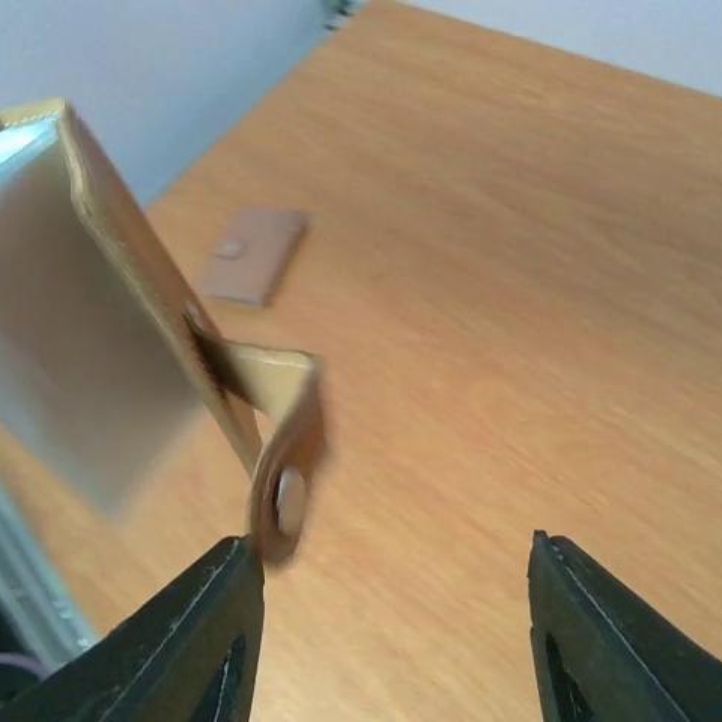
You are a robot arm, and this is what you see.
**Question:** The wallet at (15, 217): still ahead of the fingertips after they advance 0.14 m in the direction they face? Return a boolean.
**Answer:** false

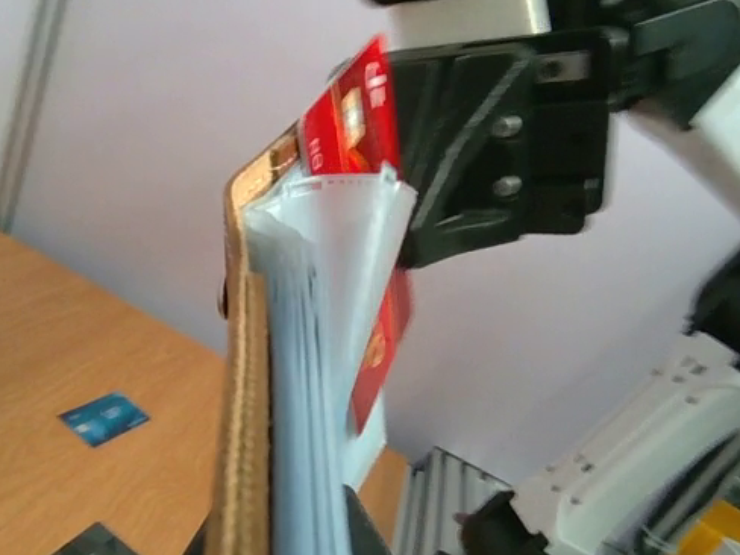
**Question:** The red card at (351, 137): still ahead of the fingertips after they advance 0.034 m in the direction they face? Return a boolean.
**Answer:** true

